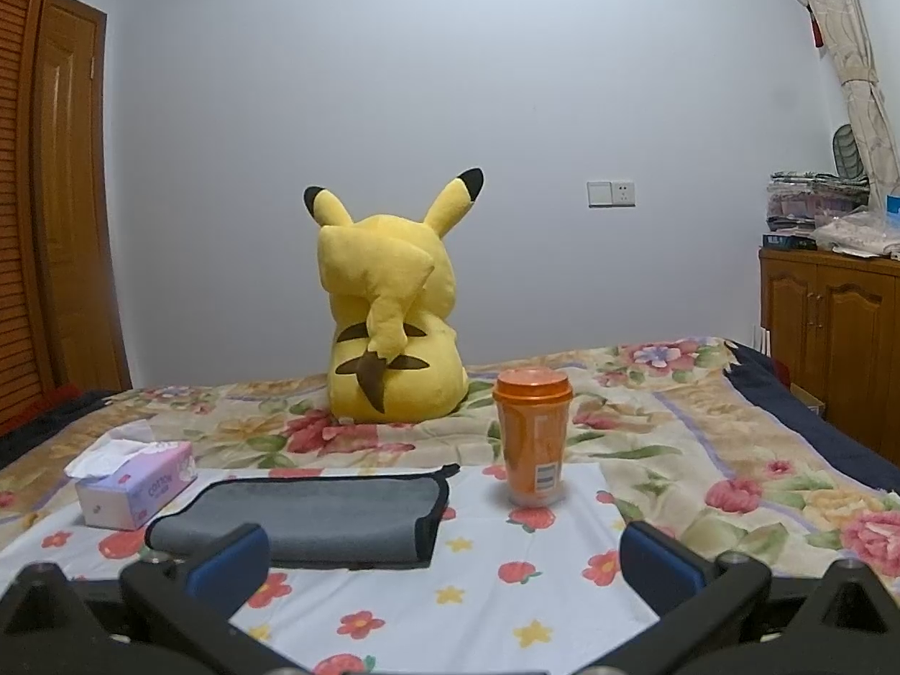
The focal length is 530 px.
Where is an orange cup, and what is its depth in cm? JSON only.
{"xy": [535, 399], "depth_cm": 50.4}
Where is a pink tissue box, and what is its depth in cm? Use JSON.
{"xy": [123, 499], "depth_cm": 51.3}
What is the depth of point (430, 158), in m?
1.70
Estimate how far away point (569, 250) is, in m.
1.77
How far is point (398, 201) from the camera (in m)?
1.75
